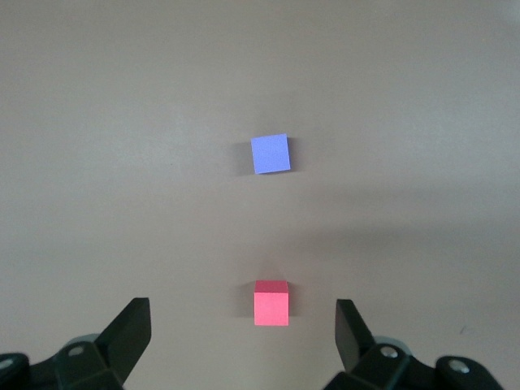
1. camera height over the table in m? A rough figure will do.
0.59 meters
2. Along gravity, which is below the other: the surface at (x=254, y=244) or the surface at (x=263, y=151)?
the surface at (x=254, y=244)
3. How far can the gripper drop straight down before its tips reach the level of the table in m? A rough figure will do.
0.44 meters
